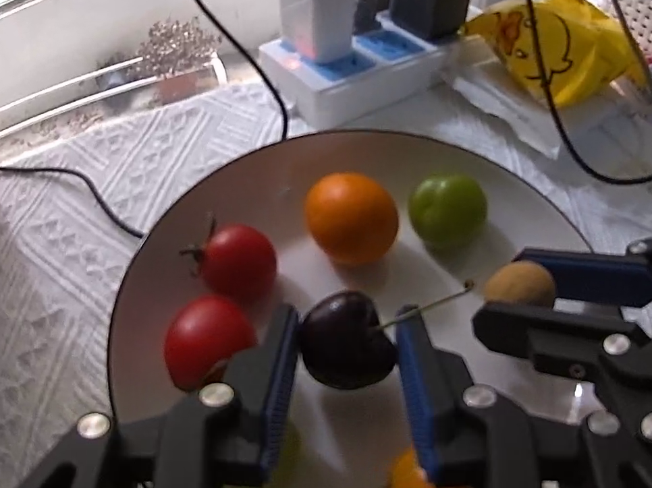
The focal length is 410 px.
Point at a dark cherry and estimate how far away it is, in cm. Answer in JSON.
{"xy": [344, 348], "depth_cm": 10.8}
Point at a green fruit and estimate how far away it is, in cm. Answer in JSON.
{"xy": [447, 202], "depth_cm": 15.5}
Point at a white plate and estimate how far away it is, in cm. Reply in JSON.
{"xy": [515, 199], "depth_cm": 16.6}
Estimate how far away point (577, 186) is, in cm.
20.8
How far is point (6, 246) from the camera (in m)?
0.160
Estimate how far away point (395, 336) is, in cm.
11.3
